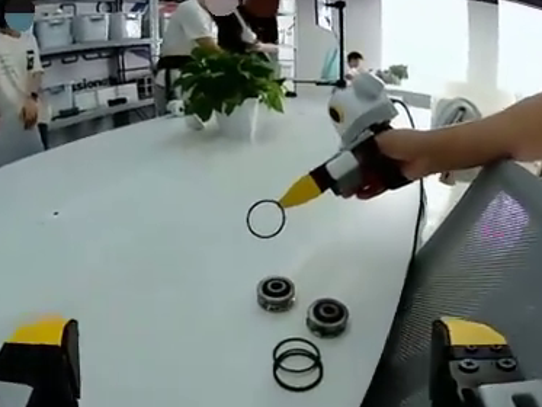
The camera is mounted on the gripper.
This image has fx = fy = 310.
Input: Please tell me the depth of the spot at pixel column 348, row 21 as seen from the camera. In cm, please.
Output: 502.8 centimeters.
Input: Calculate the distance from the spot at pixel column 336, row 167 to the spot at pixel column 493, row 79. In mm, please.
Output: 5861 millimeters.
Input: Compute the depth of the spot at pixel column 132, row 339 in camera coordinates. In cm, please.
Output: 27.0 centimeters.
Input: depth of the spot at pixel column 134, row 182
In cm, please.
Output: 63.7 centimeters.
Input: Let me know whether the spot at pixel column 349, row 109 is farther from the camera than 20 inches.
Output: Nope.
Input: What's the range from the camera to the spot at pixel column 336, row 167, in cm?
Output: 32.4 centimeters.
